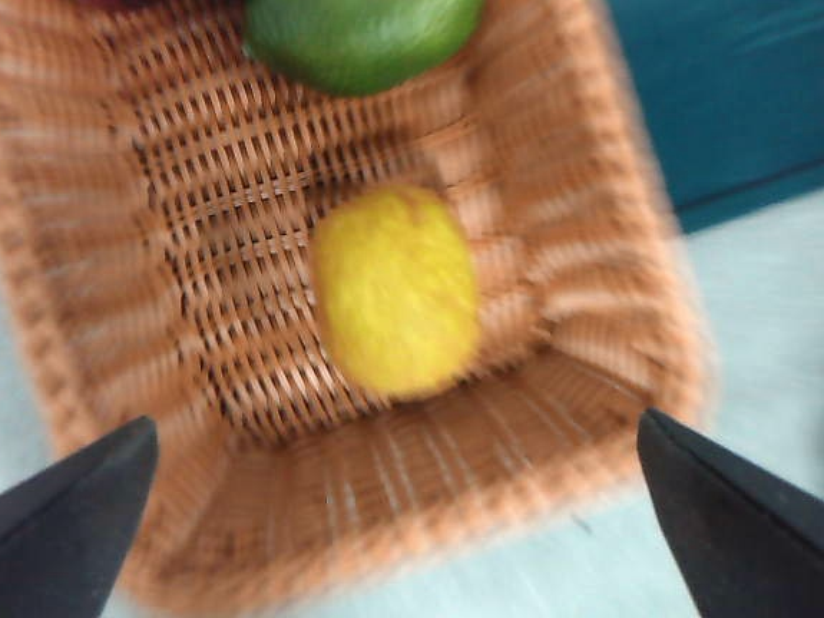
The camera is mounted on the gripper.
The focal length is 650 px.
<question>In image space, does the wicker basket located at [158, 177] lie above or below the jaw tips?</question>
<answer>The wicker basket located at [158, 177] appears above the jaw tips in the image.</answer>
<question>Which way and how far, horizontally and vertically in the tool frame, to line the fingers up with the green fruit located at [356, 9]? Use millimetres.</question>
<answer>Move 15 mm to the left and 77 mm up.</answer>
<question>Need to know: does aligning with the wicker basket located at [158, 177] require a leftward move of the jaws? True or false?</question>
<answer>True.</answer>
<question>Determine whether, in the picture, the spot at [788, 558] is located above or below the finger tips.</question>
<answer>The spot at [788, 558] appears below the finger tips in the picture.</answer>
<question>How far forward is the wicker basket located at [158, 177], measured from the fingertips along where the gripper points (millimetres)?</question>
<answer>I'd say 138 mm.</answer>
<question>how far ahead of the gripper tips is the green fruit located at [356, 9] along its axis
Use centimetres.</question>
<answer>Still 11.5 cm.</answer>
